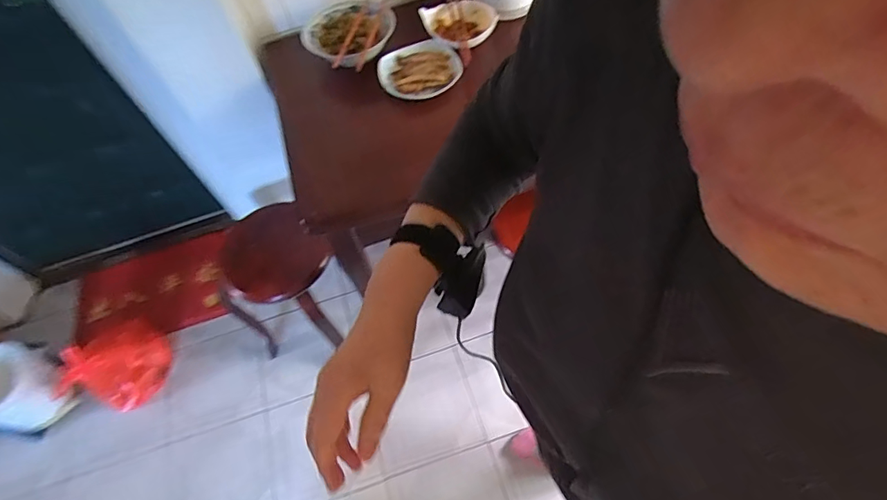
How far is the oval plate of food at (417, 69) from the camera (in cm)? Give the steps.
Endpoints: (376, 69), (464, 69)
True size ≈ 18.6 cm
Size in pixels = 464 − 376 = 88 px
Focal length ≈ 480 px
Depth = focal length × true size / size in pixels = 480 × 18.6 / 88 = 101.5 cm
